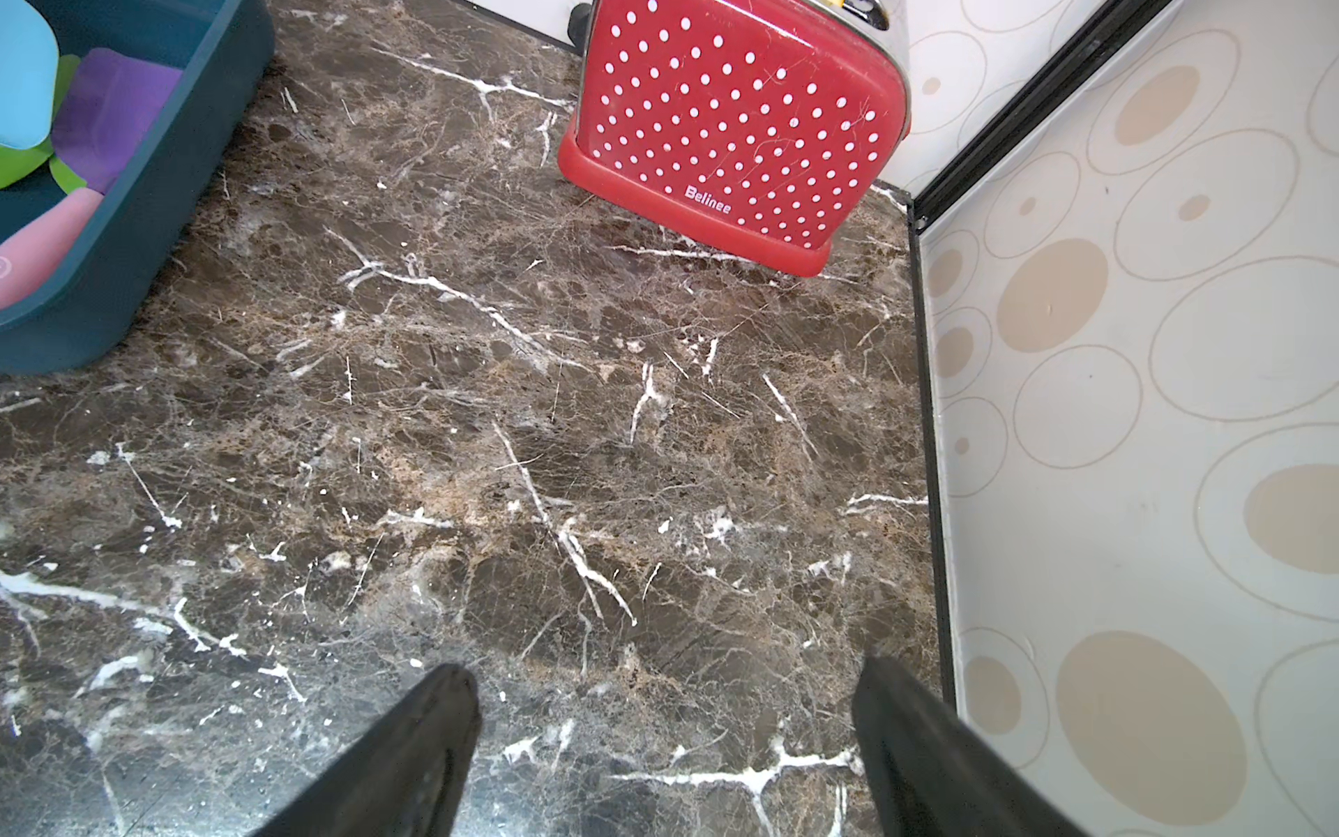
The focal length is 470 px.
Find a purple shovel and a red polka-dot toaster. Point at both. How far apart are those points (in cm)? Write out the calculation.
Purple shovel: pixel (118, 94), depth ≈ 34.8 cm
Red polka-dot toaster: pixel (741, 120), depth ≈ 35.7 cm
Difference in the image plane ≈ 46.6 cm
Depth difference = 35.7 - 34.8 = 0.9 cm
Straight-line distance = √(difference in the image plane² + depth difference²) = √(46.6² + 0.9²) = 46.6 cm
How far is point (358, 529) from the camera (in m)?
0.306
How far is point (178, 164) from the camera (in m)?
0.301
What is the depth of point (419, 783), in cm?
7.7
